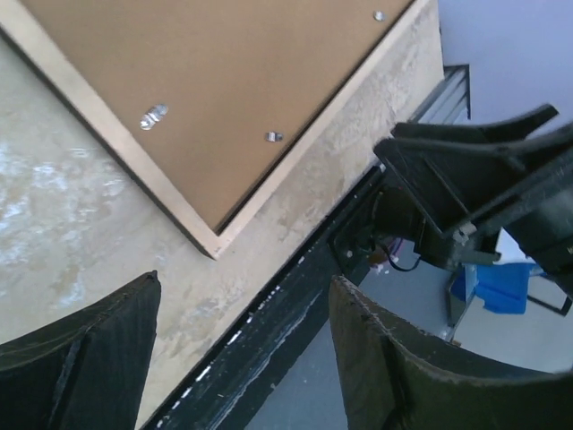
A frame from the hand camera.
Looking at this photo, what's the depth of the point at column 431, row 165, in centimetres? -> Looks like 26.7 centimetres.
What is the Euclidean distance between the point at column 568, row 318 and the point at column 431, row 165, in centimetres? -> roughly 272.7 centimetres
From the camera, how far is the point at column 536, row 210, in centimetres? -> 25.8 centimetres, roughly.
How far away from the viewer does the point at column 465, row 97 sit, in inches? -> I'd estimate 26.1 inches.
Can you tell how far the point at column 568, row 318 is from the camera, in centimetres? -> That's 237.9 centimetres.
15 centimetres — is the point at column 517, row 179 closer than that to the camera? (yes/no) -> no
